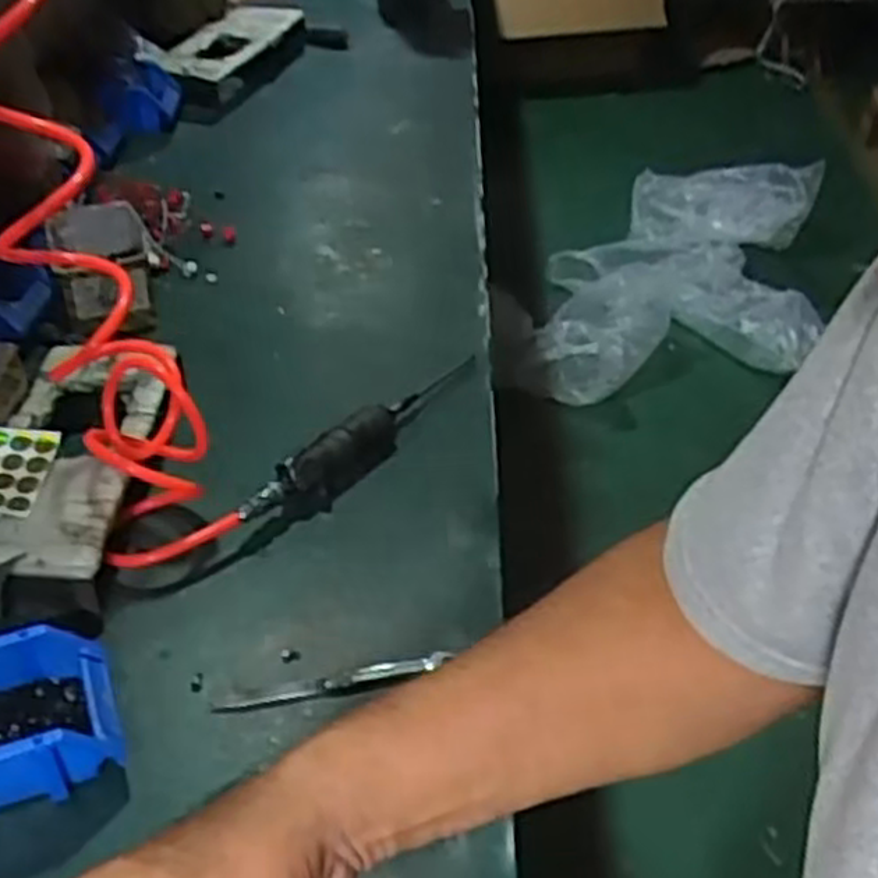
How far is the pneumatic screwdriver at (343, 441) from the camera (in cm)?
108.4
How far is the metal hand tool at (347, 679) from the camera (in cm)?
87.2
